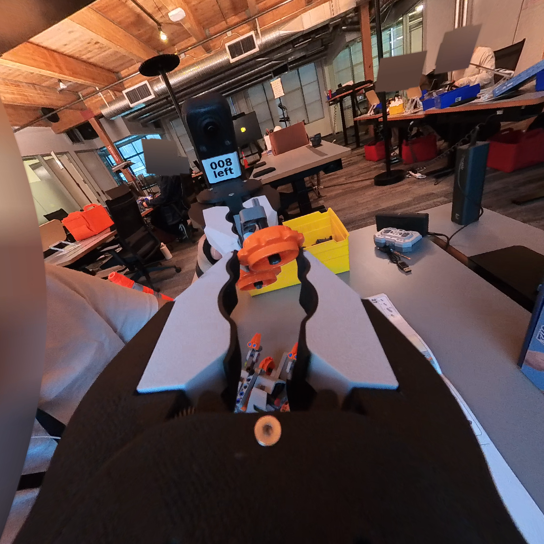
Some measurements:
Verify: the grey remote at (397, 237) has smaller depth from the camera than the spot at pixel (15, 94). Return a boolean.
true

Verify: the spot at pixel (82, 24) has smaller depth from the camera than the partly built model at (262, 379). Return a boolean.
false

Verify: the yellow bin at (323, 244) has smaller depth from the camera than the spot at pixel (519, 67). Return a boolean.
true

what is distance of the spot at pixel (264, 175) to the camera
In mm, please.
1766

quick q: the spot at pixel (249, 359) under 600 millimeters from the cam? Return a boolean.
true

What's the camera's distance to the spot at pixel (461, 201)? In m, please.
0.55

